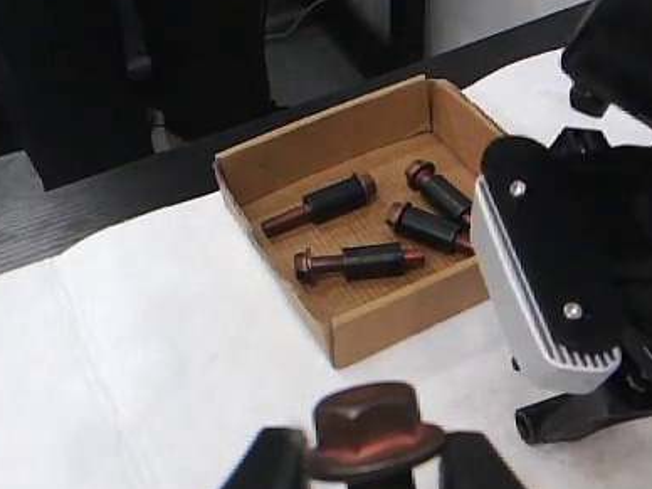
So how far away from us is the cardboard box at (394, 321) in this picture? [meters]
approx. 0.421 m
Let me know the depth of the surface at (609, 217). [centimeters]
approx. 26.0 cm
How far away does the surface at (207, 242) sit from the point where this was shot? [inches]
approx. 19.7 in
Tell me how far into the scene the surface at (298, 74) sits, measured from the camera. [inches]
approx. 74.2 in
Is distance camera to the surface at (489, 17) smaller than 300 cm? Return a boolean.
true
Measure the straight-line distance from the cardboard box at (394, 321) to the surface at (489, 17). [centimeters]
approx. 106.9 cm
